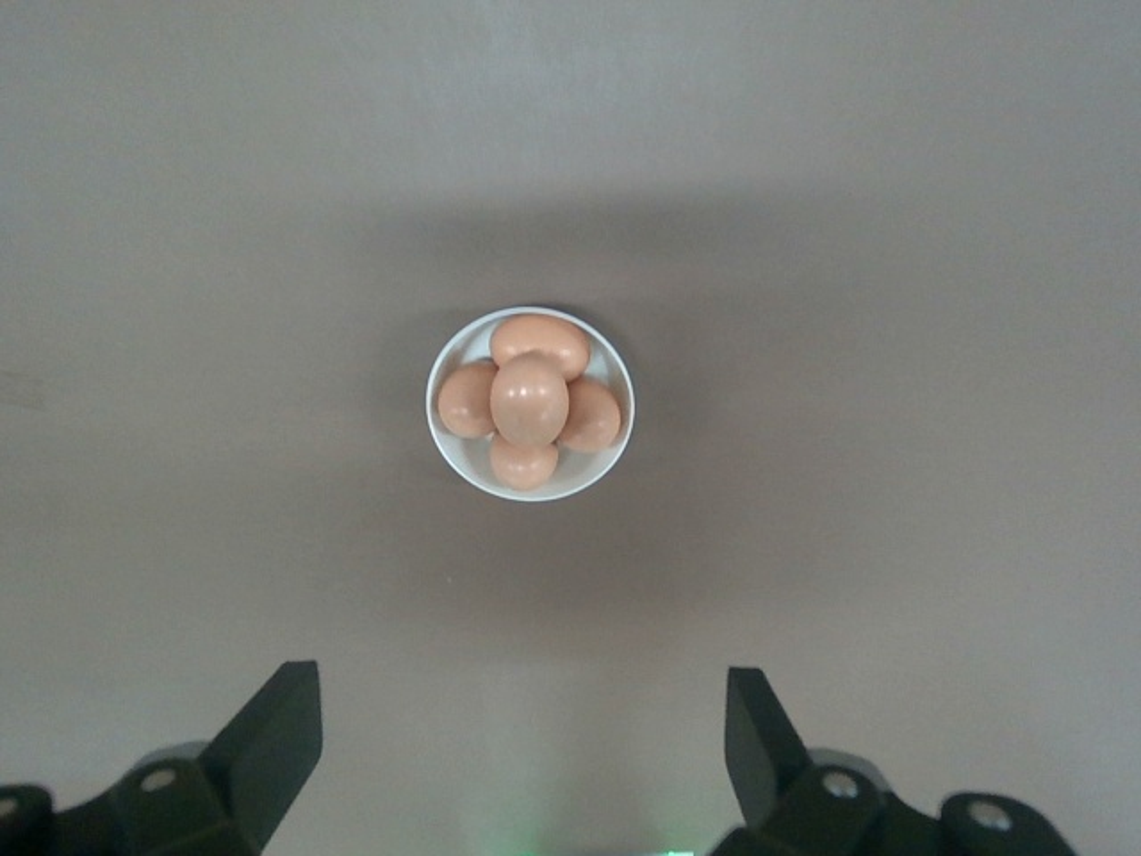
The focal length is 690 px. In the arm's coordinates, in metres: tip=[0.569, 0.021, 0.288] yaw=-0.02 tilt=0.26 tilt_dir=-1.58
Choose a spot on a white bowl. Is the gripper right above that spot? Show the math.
White bowl: pixel (469, 455)
Where the gripper would land: (548, 390)
Gap right in the picture ≈ -0.049 m
Gap up in the picture ≈ -0.052 m
Picture right, in the arm's axes = (cos(yaw), sin(yaw)) = (cos(-0.02), sin(-0.02)) = (1.000, -0.020)
Picture up, in the arm's axes = (-sin(yaw), cos(yaw)) = (0.020, 1.000)
Move = gap right * picture right + gap up * picture up = -0.049 * (1.000, -0.020) + (-0.052) * (0.020, 1.000) = (-0.050, -0.051) m
Goal = tip + move = (0.569, 0.021) + (-0.050, -0.051) = (0.519, -0.030) m
Distance to move = sqrt((-0.050)^2 + (-0.051)^2) = 0.071 m
Lined up (within 0.02 m)? 0.071 >= 0.02, so no
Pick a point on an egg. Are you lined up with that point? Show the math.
Egg: pixel (544, 334)
Where the gripper would land: (548, 390)
Gap right in the picture ≈ -0.002 m
Gap up in the picture ≈ 0.024 m
Picture right, in the arm's axes = (cos(yaw), sin(yaw)) = (cos(-0.02), sin(-0.02)) = (1.000, -0.020)
Picture up, in the arm's axes = (-sin(yaw), cos(yaw)) = (0.020, 1.000)
Move = gap right * picture right + gap up * picture up = -0.002 * (1.000, -0.020) + 0.024 * (0.020, 1.000) = (-0.002, 0.024) m
Goal = tip + move = (0.569, 0.021) + (-0.002, 0.024) = (0.567, 0.045) m
Distance to move = sqrt((-0.002)^2 + 0.024^2) = 0.024 m
Lined up (within 0.02 m)? 0.024 >= 0.02, so no
